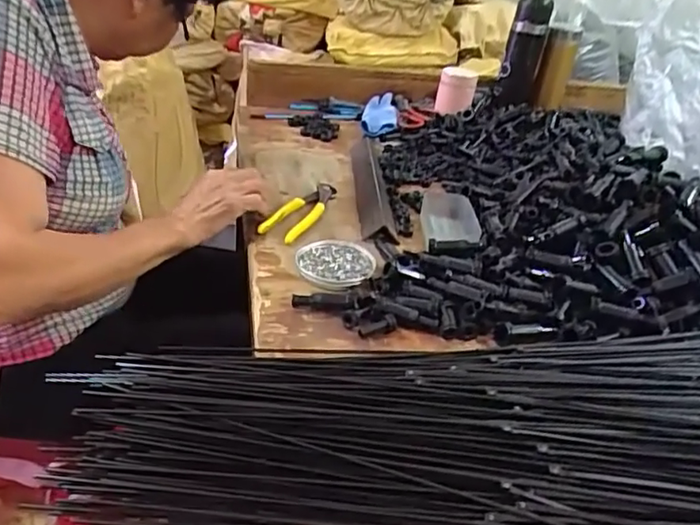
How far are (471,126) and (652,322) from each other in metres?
0.50

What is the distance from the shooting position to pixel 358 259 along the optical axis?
2.273ft

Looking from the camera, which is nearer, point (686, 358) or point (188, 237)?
point (686, 358)

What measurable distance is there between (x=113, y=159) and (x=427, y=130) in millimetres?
538

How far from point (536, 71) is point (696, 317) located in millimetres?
649

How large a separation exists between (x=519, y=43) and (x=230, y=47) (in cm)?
129.2

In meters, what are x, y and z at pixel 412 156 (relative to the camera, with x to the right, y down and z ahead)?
(0.098, -0.170, 0.967)

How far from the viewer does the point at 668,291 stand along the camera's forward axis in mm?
656

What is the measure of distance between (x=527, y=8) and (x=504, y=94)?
0.494ft

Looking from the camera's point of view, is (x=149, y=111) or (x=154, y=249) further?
(x=149, y=111)

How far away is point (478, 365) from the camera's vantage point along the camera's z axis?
1.646ft

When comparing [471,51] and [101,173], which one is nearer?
[101,173]

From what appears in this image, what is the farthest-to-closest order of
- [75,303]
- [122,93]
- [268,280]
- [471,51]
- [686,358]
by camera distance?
[471,51]
[122,93]
[268,280]
[75,303]
[686,358]

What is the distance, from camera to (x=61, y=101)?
61.9cm

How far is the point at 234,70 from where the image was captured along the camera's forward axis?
82.75 inches

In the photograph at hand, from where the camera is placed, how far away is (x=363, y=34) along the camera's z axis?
2034mm

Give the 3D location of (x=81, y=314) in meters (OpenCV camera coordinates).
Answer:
(-0.339, 0.066, 0.709)

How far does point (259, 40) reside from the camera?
2.12 m

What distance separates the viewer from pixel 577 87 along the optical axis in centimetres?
118.4

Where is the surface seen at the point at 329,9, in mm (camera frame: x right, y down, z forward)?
(-77, -863, 2045)

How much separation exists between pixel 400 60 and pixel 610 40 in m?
0.81

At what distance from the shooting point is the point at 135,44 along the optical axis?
0.75m

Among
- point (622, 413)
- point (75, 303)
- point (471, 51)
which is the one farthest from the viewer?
point (471, 51)
